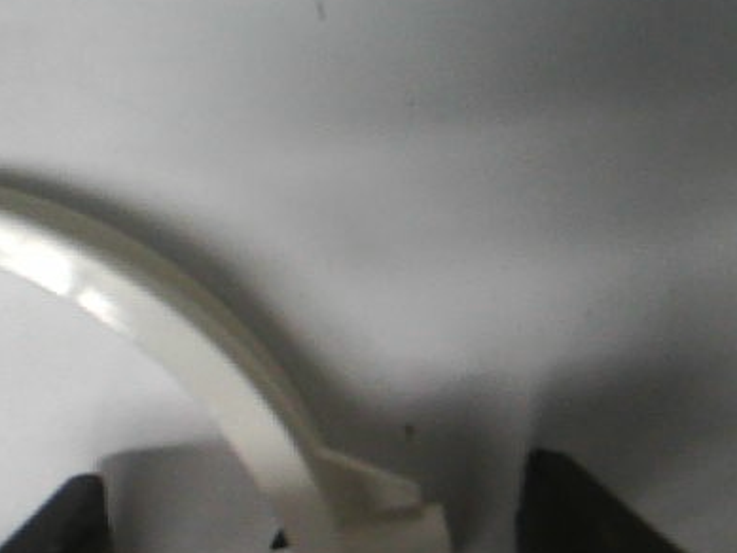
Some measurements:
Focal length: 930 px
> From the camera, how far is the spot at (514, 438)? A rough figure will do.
0.12 m
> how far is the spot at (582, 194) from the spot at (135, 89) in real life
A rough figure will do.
0.06 m
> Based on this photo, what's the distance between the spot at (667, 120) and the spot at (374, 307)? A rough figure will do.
0.04 m
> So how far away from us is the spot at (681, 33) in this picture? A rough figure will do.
0.12 m
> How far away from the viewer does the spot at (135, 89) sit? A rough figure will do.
0.11 m
